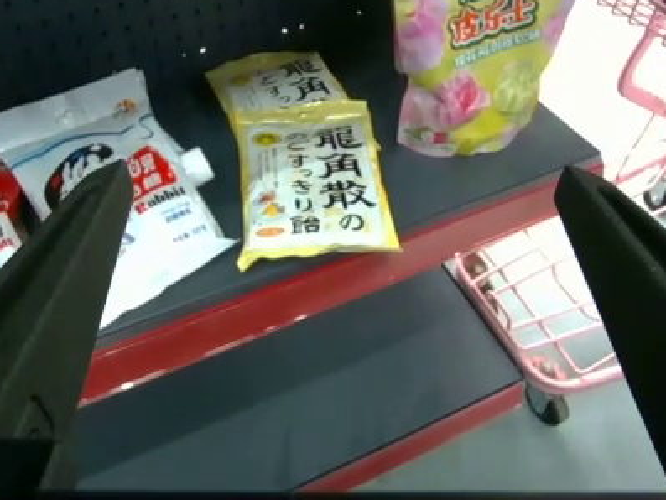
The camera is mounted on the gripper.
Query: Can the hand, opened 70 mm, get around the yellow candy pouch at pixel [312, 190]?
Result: no
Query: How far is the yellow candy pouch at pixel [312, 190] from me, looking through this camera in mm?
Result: about 476 mm
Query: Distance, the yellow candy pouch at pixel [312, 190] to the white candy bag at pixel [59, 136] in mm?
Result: about 229 mm
